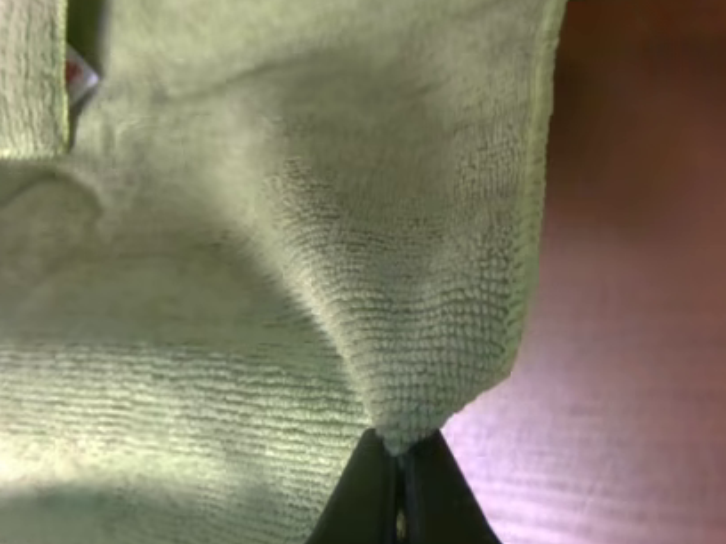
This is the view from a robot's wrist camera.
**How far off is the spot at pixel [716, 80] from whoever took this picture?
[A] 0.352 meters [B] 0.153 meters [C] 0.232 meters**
[B]

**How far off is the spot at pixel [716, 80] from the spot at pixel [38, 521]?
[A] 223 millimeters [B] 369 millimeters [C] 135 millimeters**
[A]

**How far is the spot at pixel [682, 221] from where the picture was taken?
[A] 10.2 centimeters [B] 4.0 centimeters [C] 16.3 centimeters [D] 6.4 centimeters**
[C]

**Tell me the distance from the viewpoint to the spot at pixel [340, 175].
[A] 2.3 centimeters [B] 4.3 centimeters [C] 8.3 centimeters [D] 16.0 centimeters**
[D]

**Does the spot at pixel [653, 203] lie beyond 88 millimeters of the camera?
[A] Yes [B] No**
[A]

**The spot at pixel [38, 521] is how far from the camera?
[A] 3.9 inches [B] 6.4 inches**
[B]

